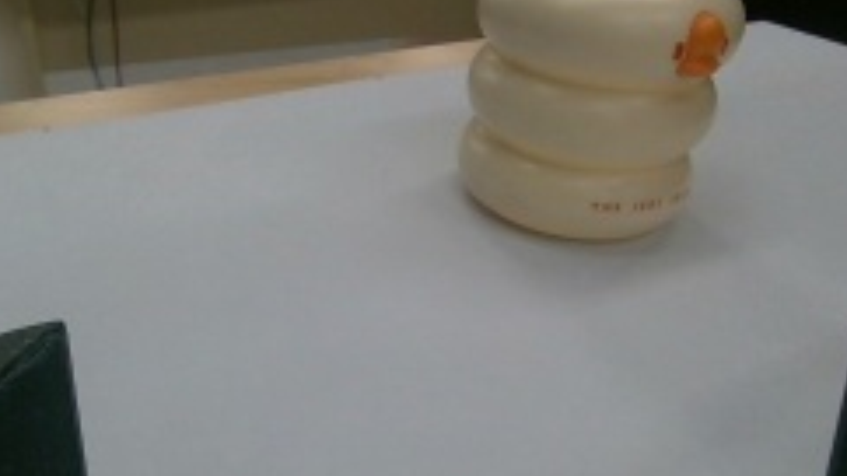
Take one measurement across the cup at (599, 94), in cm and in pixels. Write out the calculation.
Real size ≈ 9.7 cm
Edges: (469, 79), (712, 108)
Size in pixels = √((712 − 469)² + (108 − 79)²) = 245 px
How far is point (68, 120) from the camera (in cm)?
44.0
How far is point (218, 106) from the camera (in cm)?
42.1
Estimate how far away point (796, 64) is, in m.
0.556
